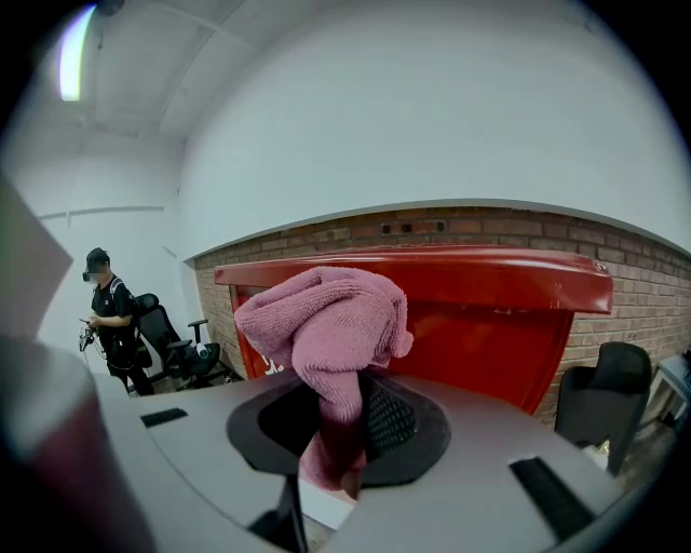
true distance the point at (325, 392) to the point at (353, 240) ... 63.3 cm
true distance the point at (276, 150) to the cloth near (324, 318) ... 88.9 cm
true distance the point at (390, 152) to the point at (468, 176) ... 24.4 cm
true distance the point at (279, 169) to the point at (287, 335) ... 81.3 cm
the cloth near (324, 318) camera distance ... 7.8 cm
farther from camera (the point at (276, 150) vs the point at (325, 392)) ... the point at (276, 150)
